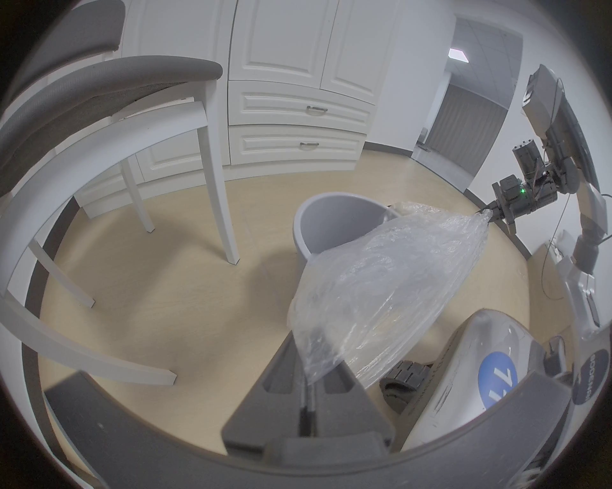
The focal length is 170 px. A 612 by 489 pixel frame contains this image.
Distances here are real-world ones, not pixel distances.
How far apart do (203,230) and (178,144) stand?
390mm

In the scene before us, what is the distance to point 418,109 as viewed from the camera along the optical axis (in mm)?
1420

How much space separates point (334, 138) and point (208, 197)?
2.345 feet

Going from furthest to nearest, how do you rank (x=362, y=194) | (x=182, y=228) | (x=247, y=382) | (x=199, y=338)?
(x=362, y=194), (x=182, y=228), (x=199, y=338), (x=247, y=382)

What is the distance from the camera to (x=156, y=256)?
0.402 meters

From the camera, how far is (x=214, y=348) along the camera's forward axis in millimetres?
290

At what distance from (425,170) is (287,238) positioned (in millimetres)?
2142

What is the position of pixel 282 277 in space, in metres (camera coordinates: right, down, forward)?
(-0.062, 0.087, 0.437)

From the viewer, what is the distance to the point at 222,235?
1.182 feet

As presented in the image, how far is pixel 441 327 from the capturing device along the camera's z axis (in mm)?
390

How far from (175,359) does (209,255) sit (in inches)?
11.39

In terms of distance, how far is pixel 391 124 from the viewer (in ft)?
4.845

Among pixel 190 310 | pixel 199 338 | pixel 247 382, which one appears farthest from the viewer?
pixel 190 310

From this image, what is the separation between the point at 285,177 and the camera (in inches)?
32.65

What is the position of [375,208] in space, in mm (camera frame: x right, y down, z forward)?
(142, -76, 320)

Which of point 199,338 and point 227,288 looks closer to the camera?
point 199,338

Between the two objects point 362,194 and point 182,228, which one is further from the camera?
point 362,194

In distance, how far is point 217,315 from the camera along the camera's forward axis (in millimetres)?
339

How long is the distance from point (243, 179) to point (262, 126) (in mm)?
273

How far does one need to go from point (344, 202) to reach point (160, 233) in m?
0.602

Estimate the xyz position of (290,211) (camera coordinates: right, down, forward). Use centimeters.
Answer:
(-6.0, -13.1, 63.5)

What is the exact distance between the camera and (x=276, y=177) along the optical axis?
2.673 ft

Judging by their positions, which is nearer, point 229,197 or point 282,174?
point 229,197
